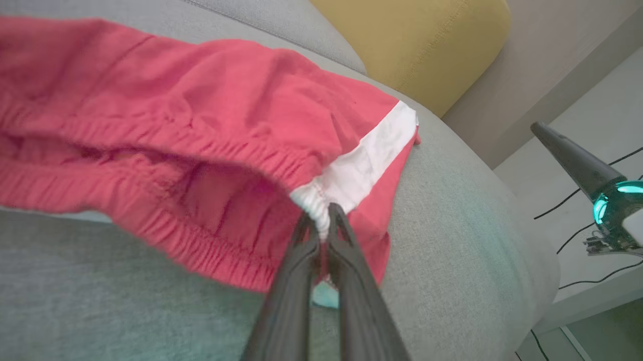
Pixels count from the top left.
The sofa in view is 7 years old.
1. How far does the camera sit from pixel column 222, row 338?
approx. 3.7 inches
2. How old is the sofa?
The sofa is 7 years old.
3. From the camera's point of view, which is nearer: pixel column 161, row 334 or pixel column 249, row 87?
pixel column 161, row 334
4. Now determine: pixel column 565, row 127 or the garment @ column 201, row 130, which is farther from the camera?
pixel column 565, row 127
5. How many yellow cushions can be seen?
There is one yellow cushion.
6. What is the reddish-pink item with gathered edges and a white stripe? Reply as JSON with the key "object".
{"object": "garment"}
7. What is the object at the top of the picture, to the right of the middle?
It is a yellow cushion.
